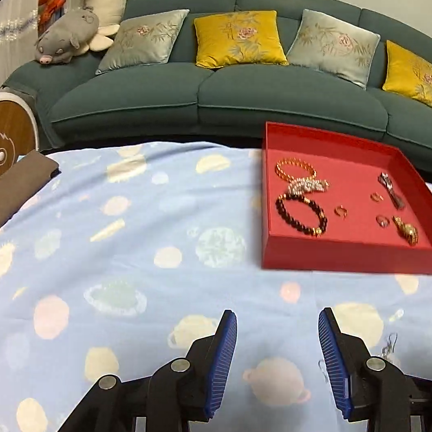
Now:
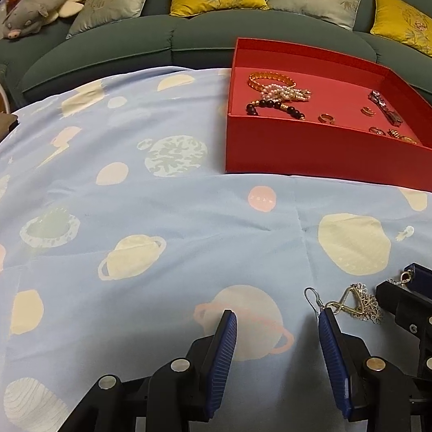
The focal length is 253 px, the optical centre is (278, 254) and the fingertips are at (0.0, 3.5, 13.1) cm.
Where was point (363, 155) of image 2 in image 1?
[367, 258]
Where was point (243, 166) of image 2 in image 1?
[275, 263]
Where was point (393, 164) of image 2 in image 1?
[390, 261]
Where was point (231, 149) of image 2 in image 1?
[267, 253]
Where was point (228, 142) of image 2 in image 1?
[265, 247]
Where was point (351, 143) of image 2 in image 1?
[358, 250]
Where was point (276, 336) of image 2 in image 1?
[298, 391]
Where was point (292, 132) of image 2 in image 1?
[314, 246]
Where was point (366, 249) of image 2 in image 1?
[364, 330]
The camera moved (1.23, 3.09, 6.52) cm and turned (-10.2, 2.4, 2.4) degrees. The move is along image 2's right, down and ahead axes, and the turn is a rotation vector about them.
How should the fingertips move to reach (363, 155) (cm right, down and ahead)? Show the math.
Same point in image 1: (367, 258)
Lens distortion: too large to triangulate
Depth by eye ≈ 17.0 cm
Right of the camera ≈ 6.3 cm
Down from the camera ≈ -7.3 cm
Offset = (right, down, depth) − fingertips = (6.3, -7.3, 17.0) − (0.0, 3.5, 13.1) = (6.3, -10.8, 3.9) cm
Would closing now pinch that exact spot? no
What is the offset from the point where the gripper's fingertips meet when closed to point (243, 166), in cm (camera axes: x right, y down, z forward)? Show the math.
Same point in image 1: (275, 263)
Lens distortion: too large to triangulate
Depth by eye ≈ 17.1 cm
Right of the camera ≈ -2.5 cm
Down from the camera ≈ -6.3 cm
Offset = (right, down, depth) − fingertips = (-2.5, -6.3, 17.1) − (0.0, 3.5, 13.1) = (-2.5, -9.8, 4.0) cm
Would closing now pinch that exact spot? no
